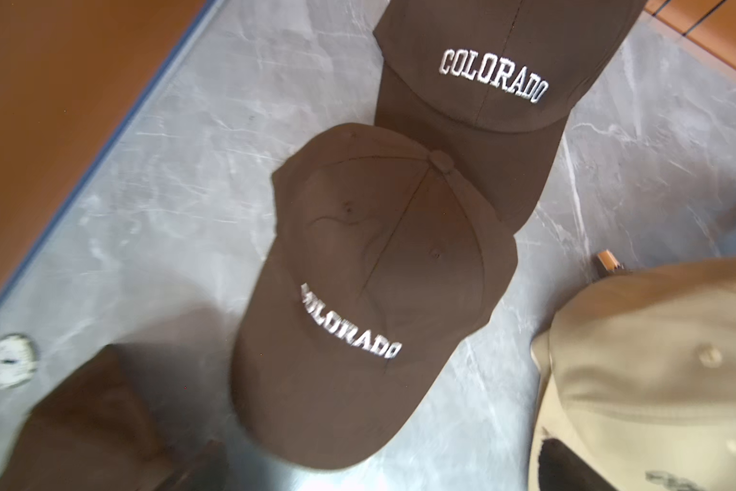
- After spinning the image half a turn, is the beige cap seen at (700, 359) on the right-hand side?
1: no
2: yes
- 1
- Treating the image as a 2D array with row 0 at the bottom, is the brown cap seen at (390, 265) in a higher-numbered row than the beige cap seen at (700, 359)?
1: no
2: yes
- 2
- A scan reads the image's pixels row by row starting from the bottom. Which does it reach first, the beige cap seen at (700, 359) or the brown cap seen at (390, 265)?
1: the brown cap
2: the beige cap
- 2
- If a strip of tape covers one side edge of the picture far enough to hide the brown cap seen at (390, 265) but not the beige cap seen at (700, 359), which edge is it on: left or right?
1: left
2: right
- 1
